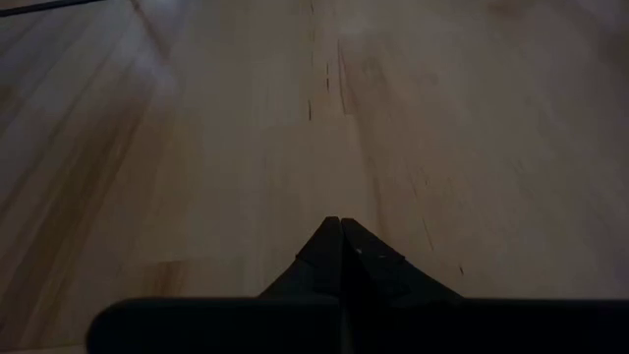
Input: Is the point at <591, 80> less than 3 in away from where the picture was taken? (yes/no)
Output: no
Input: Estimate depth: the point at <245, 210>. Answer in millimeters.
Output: Its depth is about 124 mm.
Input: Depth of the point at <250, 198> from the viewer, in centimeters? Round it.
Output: It's 13 cm away.
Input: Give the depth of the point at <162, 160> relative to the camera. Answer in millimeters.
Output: I'd estimate 148 mm.
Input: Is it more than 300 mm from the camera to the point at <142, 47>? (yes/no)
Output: no
